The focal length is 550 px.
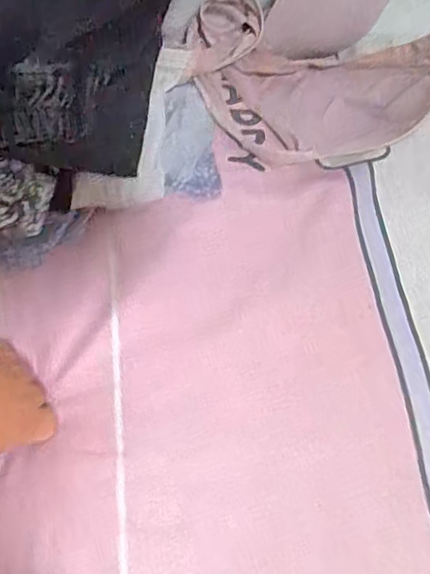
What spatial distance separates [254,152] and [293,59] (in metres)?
0.11

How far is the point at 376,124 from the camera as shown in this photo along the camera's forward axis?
1.800ft

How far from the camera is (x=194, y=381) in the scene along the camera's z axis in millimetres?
446

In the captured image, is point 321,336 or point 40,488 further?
point 321,336

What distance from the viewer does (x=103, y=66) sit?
37.9cm

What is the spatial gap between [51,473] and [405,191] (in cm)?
41.8

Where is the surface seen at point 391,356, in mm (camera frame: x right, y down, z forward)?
(147, 58, 468)

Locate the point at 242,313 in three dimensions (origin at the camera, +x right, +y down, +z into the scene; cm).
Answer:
(2.4, 2.3, 47.3)

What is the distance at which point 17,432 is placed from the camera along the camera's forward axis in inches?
15.88

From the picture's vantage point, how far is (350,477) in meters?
0.44

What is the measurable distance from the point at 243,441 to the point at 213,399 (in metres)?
0.04

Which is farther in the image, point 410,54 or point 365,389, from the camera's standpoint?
point 410,54

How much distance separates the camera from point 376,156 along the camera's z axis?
21.56 inches

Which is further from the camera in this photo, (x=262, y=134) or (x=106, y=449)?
(x=262, y=134)

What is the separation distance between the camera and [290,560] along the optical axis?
0.42 m

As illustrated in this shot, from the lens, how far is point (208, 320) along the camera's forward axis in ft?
1.53

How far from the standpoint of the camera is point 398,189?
554 millimetres

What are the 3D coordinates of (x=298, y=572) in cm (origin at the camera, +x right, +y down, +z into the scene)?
(6.3, 21.5, 41.6)

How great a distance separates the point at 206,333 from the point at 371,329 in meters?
0.14

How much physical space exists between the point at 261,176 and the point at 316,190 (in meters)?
0.05

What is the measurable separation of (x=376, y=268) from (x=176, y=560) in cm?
30.6

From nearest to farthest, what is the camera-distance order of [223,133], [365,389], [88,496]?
1. [88,496]
2. [365,389]
3. [223,133]

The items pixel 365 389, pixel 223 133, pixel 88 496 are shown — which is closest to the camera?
pixel 88 496
